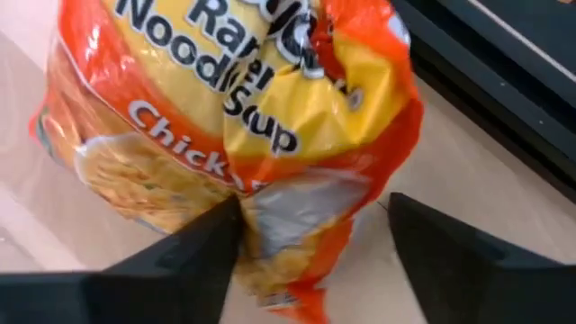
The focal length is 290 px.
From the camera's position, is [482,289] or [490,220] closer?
[482,289]

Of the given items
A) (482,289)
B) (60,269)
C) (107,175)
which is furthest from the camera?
(60,269)

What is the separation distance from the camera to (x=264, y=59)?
6.9 centimetres

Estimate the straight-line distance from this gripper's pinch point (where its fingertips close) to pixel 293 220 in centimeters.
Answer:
2.7

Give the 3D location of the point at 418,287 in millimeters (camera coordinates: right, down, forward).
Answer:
(40, 38, 88)

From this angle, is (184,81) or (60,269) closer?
(184,81)

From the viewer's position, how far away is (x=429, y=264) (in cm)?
8.2

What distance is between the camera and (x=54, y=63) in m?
0.084

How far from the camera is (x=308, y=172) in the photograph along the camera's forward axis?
76 mm

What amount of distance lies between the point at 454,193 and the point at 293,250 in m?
0.058

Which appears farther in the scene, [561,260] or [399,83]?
[561,260]

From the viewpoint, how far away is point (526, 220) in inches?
3.78

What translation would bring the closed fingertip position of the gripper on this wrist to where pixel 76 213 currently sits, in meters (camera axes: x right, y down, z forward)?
(-0.093, 0.002, 0.005)

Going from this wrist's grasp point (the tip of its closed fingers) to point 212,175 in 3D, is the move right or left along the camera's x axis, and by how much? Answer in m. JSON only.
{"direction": "left", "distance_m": 0.031}

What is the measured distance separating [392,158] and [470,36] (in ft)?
0.190

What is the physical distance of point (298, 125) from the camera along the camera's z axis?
0.069m

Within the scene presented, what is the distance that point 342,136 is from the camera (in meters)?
0.068

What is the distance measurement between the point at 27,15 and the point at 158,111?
97 millimetres

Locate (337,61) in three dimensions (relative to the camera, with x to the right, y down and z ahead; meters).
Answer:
(0.012, -0.024, 0.070)

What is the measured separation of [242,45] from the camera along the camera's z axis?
68 mm

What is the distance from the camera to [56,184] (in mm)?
116

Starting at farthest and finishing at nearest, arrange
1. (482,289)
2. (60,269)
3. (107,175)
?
1. (60,269)
2. (107,175)
3. (482,289)

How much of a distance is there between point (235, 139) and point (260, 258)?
0.141 feet

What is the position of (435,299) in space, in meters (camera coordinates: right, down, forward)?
(0.041, 0.037, 0.080)

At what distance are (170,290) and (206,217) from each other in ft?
0.104

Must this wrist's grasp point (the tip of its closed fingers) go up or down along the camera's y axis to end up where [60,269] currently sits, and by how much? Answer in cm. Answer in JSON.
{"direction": "down", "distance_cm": 2.4}
